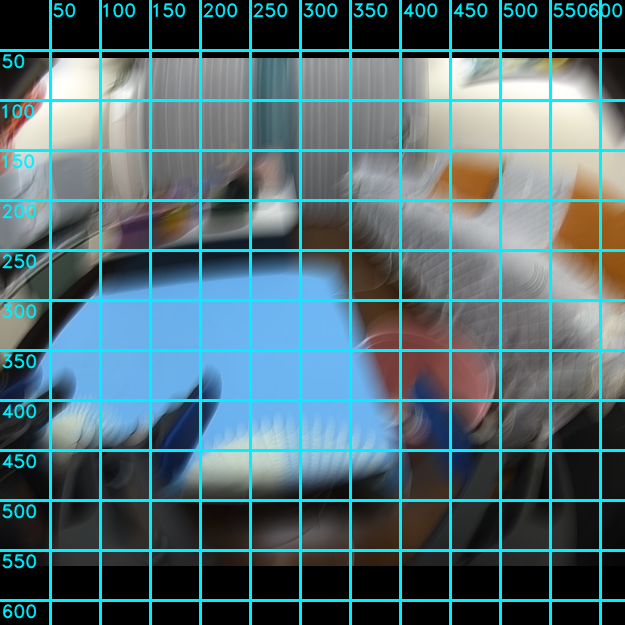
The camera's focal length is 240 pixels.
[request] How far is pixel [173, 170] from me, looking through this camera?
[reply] 176.5 centimeters
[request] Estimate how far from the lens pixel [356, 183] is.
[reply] 162.3 centimeters
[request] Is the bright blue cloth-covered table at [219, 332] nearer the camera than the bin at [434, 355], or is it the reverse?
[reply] the bright blue cloth-covered table
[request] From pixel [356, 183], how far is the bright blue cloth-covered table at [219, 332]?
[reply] 169.2 centimeters
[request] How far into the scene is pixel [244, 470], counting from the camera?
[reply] 19.5 centimeters
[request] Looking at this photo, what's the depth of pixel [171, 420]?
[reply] 7.2 centimeters
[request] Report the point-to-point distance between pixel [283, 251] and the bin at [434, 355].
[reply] 41.2 centimeters
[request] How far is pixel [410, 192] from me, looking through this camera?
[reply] 137.4 centimeters
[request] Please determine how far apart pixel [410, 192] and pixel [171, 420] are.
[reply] 171.9 centimeters
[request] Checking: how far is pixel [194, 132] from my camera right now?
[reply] 158.7 centimeters
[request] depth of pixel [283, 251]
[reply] 55.7 centimeters
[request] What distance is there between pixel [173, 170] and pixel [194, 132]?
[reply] 44.5 centimeters
